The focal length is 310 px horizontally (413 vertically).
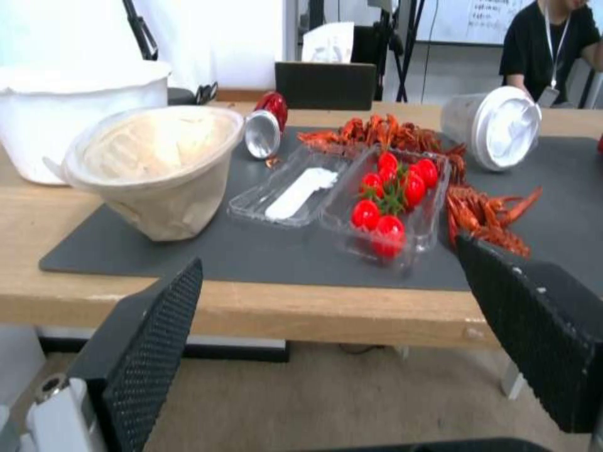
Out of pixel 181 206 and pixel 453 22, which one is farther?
pixel 453 22

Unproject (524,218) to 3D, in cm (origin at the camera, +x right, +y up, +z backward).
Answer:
(25.4, 0.8, -34.2)

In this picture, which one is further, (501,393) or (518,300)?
(501,393)

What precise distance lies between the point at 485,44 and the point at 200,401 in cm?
279.3

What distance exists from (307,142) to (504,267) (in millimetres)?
406

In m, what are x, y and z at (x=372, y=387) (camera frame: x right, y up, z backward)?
(0.263, -0.435, -1.109)

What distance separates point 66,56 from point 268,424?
99.4 centimetres

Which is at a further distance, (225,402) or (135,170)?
(225,402)

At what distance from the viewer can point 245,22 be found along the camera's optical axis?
0.737m

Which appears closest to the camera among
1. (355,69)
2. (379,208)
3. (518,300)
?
(518,300)

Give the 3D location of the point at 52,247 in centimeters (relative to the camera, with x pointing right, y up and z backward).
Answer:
(-24.6, -1.5, -30.0)

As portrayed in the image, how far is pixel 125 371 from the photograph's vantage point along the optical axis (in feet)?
0.233

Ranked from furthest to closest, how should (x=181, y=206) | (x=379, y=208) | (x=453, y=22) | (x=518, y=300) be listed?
1. (x=453, y=22)
2. (x=379, y=208)
3. (x=181, y=206)
4. (x=518, y=300)

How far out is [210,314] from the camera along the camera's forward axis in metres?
0.243

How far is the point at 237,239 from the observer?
305mm

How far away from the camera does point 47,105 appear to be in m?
0.336

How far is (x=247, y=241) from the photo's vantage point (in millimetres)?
301

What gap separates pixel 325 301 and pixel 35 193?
0.389 meters

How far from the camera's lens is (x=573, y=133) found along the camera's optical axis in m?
0.616

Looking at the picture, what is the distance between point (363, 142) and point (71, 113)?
37.4cm

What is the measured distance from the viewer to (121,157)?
316mm

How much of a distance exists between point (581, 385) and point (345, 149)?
0.401 metres

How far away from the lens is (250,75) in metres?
0.780
